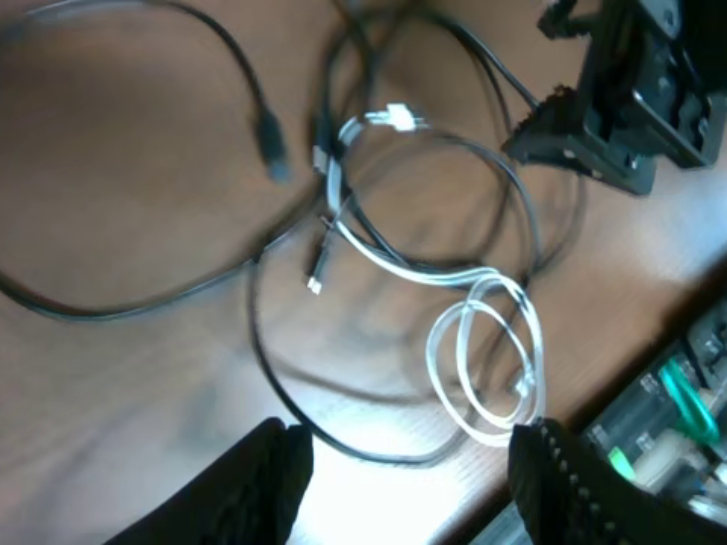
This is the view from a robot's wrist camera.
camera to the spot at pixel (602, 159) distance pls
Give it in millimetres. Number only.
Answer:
201
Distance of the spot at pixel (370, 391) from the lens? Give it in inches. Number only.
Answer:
13.2
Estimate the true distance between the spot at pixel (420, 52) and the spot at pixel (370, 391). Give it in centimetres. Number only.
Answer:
24.6
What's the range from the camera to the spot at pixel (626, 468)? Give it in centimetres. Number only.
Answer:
38.6
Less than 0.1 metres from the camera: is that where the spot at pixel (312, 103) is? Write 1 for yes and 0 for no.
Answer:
0
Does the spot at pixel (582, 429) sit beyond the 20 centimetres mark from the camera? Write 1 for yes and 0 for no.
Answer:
1
